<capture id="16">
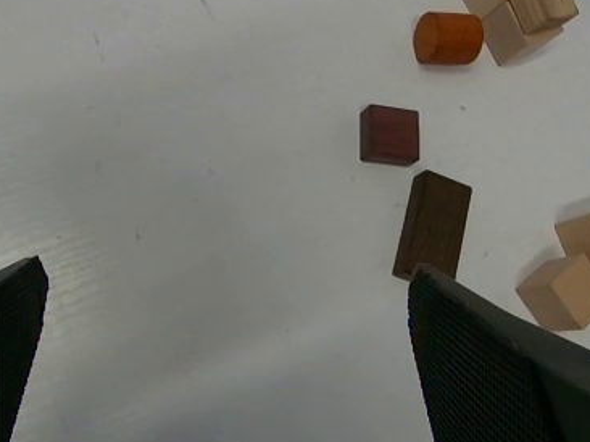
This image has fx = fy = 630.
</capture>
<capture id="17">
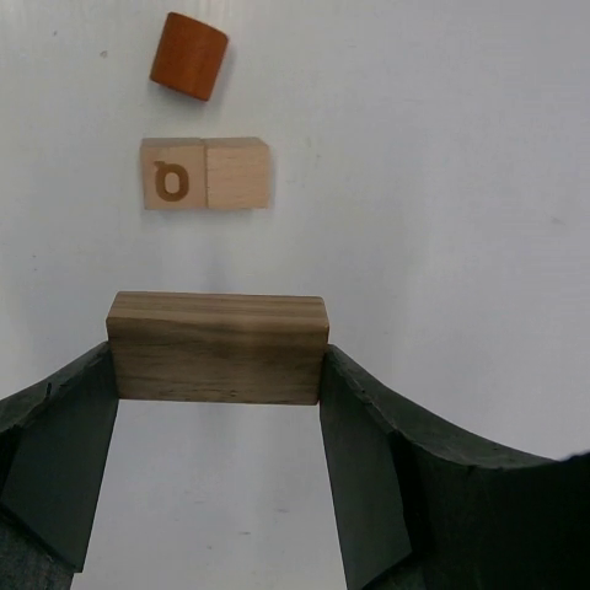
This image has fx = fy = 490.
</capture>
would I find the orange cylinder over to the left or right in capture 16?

Right

